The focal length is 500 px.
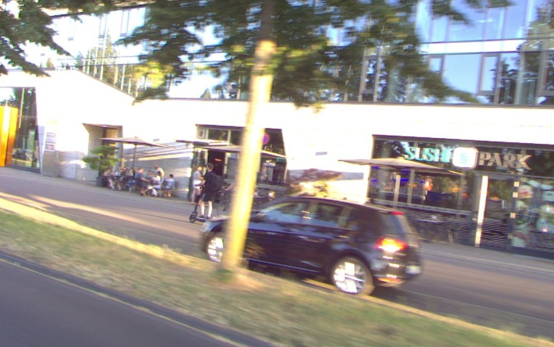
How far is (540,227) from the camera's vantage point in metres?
16.3

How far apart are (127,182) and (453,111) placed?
17.1m

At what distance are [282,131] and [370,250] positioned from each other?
50.7 ft

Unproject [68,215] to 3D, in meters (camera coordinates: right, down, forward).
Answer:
(-6.11, 1.19, 14.89)

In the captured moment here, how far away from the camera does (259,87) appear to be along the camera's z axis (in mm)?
6784

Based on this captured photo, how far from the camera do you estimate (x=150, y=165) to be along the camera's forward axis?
27265mm

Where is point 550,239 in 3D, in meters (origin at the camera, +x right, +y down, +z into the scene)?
(9.16, 2.12, 16.04)

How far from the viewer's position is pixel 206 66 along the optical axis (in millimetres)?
7501

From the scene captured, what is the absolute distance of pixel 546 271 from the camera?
13.2 meters

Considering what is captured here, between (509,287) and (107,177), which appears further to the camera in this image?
(107,177)

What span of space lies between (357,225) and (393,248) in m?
0.65

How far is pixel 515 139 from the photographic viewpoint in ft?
55.1

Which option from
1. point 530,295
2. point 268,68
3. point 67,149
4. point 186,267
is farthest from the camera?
point 67,149

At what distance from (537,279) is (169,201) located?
16371mm

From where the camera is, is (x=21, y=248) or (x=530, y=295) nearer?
(x=21, y=248)

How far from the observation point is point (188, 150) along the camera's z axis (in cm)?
2569

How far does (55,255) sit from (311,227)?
3860 millimetres

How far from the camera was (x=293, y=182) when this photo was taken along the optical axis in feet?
64.0

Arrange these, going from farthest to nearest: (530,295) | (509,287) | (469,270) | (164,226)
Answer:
(164,226) → (469,270) → (509,287) → (530,295)

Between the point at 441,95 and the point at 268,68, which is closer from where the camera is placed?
the point at 268,68

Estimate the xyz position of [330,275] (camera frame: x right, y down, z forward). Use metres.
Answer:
(0.87, 1.58, 7.91)

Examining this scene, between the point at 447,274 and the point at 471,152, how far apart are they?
305 inches

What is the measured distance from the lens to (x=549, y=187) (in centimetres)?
1628
